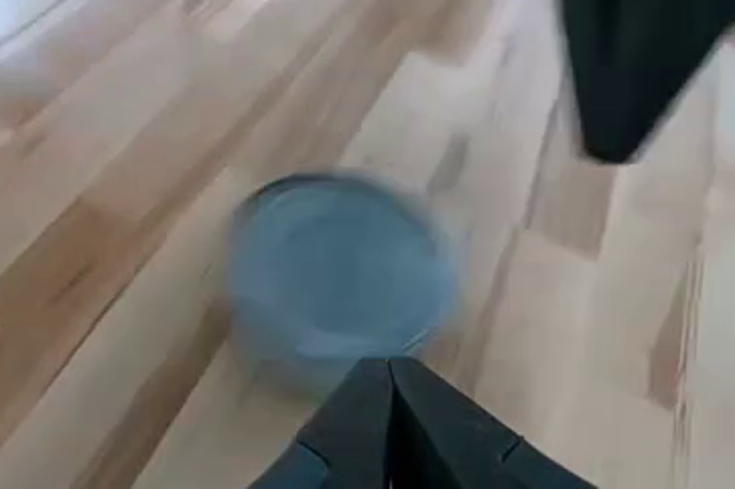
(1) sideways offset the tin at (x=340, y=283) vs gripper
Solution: left 0.8 cm
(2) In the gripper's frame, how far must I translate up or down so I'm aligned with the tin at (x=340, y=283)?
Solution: down 4.0 cm
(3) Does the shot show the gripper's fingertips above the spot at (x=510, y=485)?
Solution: yes
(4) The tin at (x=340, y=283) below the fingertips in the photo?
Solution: no
